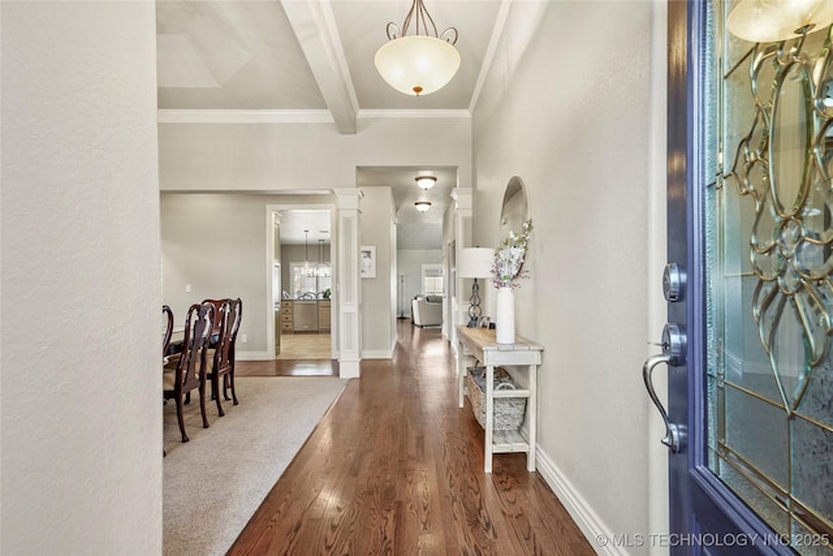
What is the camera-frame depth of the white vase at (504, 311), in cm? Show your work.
Edge pixels: (505, 286), (505, 345)
Physical span across the view ≈ 36.5 cm
Apparent span = 345 - 286 = 59 px
Focal length ≈ 400 px
Depth = focal length · physical span / apparent span = 400 · 36.5 / 59 = 247.5 cm
